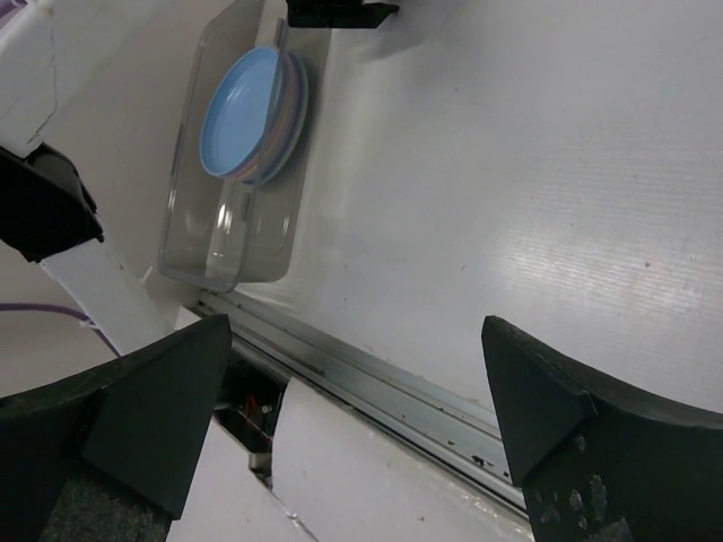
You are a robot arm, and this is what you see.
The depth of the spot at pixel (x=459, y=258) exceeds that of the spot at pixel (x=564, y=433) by 12 in.
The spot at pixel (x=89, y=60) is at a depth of 13 in.
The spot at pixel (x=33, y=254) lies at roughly 14 in from the camera.
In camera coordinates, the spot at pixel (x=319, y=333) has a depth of 21 in.
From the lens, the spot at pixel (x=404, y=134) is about 19 in away.
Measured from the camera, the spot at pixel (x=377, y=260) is 19 in away.
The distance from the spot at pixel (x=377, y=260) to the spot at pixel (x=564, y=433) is 15 in.
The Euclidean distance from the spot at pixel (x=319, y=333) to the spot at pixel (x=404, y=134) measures 10 in.
